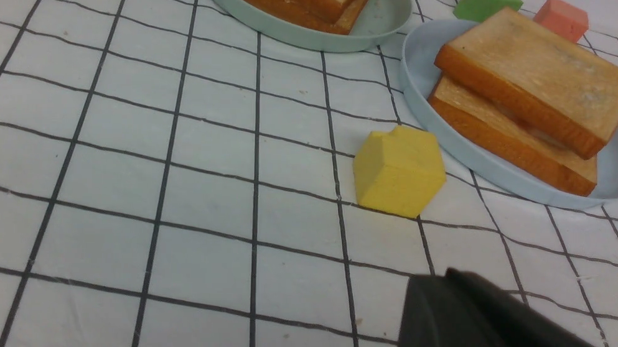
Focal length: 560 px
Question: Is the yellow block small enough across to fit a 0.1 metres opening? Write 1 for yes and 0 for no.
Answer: 1

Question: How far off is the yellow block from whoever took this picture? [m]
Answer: About 0.296 metres

